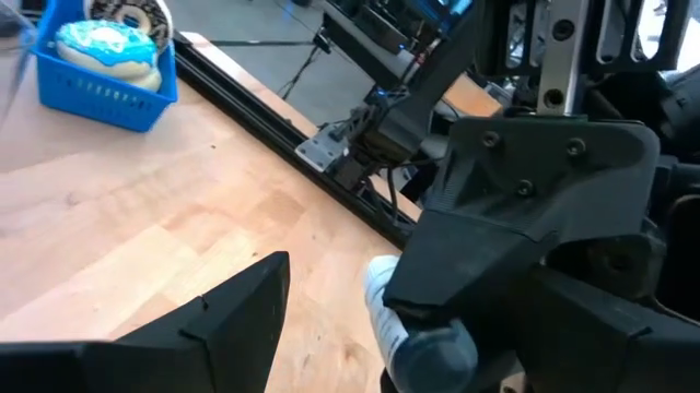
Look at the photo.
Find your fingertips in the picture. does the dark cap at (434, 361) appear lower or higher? The dark cap at (434, 361) is lower in the picture.
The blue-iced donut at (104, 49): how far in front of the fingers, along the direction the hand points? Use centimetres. About 24.9 cm.
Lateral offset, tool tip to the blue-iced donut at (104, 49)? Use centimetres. Looks like 23.7 cm left.
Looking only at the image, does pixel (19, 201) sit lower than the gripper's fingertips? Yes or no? No.
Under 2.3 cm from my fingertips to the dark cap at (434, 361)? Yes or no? No
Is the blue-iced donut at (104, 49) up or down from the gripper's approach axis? Move up.
